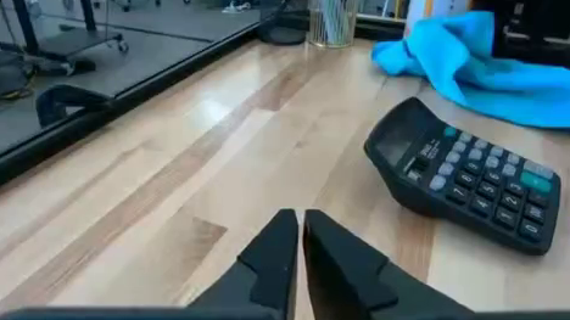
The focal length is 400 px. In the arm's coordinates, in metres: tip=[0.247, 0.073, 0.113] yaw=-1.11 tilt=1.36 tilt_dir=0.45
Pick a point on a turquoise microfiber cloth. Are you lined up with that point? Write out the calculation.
Turquoise microfiber cloth: at (541, 96)
Going straight down, the gripper lands: below the picture
Offset right in the picture ≈ 0.288 m
Offset up in the picture ≈ 0.306 m
Picture right, in the arm's axes = (cos(yaw), sin(yaw)) = (cos(-1.11), sin(-1.11)) = (0.445, -0.896)
Picture up, in the arm's axes = (-sin(yaw), cos(yaw)) = (0.896, 0.445)
Move = offset right * picture right + offset up * picture up = 0.288 * (0.445, -0.896) + 0.306 * (0.896, 0.445) = (0.402, -0.122) m
New position = tip + move = (0.247, 0.073) + (0.402, -0.122) = (0.649, -0.049) m
Distance to move = sqrt(0.402^2 + (-0.122)^2) = 0.420 m
Lined up (within 0.02 m)? 0.420 >= 0.02, so no
